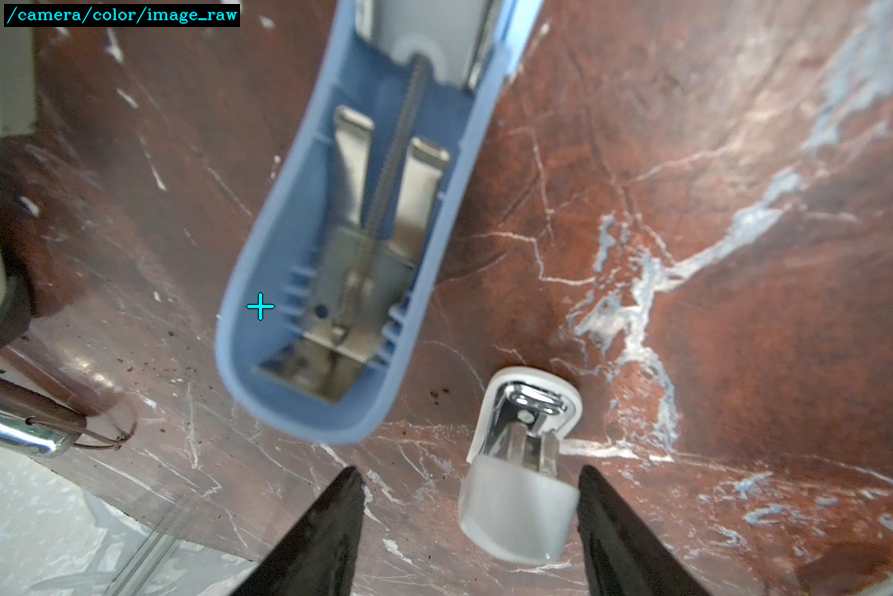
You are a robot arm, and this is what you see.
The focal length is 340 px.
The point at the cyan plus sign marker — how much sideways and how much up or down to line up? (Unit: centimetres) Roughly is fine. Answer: Left: 3 cm; up: 6 cm
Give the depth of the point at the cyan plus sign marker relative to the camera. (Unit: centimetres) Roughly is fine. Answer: About 5 cm
